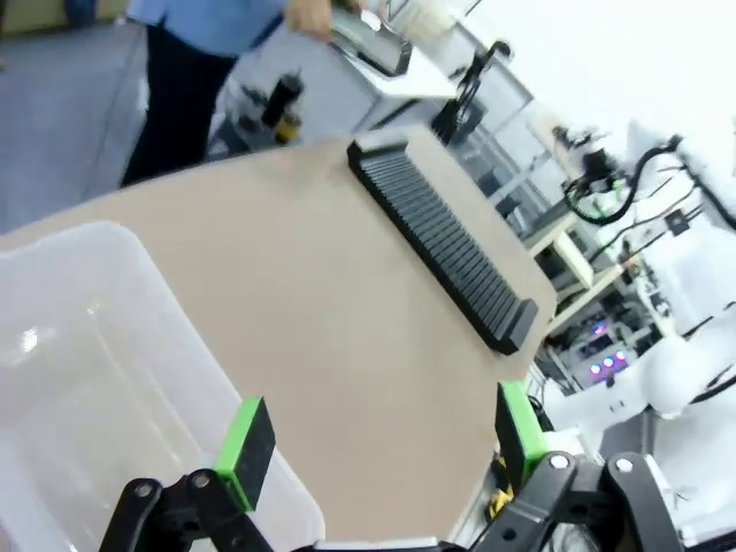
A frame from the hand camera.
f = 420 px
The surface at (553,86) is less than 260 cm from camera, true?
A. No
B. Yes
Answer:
A.
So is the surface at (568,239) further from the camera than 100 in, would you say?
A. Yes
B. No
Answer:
B.
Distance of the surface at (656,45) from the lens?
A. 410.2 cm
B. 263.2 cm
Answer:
B.
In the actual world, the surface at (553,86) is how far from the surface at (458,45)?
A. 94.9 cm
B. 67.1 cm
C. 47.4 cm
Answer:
A.
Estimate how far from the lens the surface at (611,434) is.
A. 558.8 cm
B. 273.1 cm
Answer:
B.
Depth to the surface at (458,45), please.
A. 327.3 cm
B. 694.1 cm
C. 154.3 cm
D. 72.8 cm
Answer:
A.
